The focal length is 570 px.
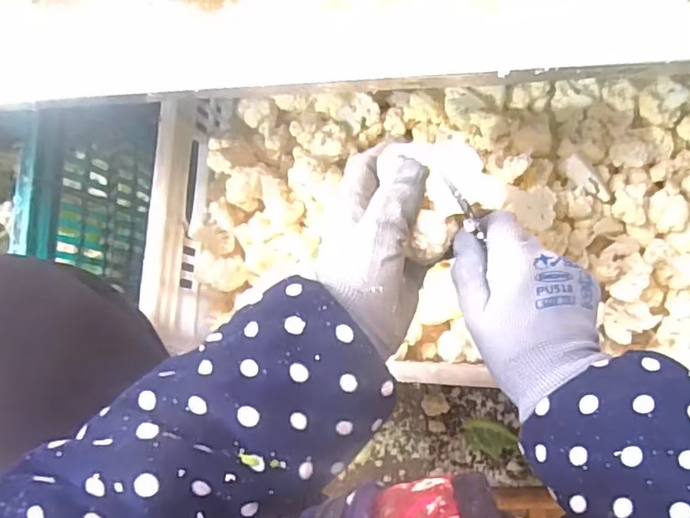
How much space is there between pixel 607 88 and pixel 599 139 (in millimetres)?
47

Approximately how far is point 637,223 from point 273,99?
1.220 feet

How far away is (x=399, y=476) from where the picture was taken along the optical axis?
0.714 m

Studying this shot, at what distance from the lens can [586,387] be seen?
0.267 metres

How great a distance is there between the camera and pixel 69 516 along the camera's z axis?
0.824 ft

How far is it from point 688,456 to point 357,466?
0.546 metres

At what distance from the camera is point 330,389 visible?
0.952ft

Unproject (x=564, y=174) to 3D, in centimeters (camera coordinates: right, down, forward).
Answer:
(18.9, -7.3, 46.5)

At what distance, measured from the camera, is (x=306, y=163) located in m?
0.515

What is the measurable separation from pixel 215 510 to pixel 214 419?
0.040 m

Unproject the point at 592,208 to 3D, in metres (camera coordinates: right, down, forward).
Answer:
(0.210, -0.043, 0.454)

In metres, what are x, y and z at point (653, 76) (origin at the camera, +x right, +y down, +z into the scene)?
(0.268, -0.159, 0.459)

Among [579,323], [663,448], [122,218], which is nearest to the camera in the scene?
[663,448]

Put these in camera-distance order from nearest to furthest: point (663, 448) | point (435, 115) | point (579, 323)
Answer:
point (663, 448) < point (579, 323) < point (435, 115)

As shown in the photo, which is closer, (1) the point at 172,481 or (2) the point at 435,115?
(1) the point at 172,481

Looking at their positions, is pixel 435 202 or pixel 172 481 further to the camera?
pixel 435 202

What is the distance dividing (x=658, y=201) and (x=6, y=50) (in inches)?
21.56

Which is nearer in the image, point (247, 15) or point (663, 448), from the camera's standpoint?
point (663, 448)

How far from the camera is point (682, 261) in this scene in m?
0.441

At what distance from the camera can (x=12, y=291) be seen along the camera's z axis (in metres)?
0.410

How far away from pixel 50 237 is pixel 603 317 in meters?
0.516

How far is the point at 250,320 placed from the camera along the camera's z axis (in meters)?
0.311

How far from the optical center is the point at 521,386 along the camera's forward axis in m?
0.296
